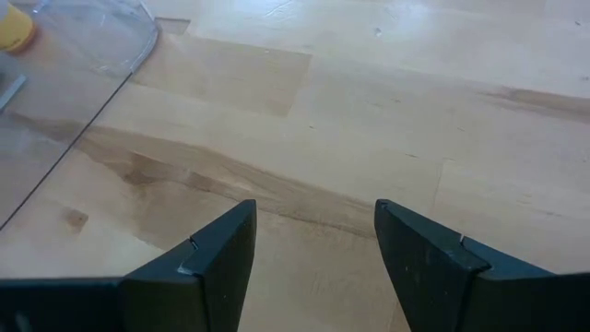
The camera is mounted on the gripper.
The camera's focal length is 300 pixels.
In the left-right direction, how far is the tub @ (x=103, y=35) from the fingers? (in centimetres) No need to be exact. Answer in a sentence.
To line the gripper up with the tub @ (x=103, y=35), it needs to move 16 cm to the left.

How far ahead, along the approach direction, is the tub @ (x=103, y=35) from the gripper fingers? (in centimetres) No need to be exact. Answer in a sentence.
The along-axis distance from the fingertips to the tub @ (x=103, y=35) works out to 15 cm.

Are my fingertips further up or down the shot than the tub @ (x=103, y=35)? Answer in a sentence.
The fingertips are further down in the shot.

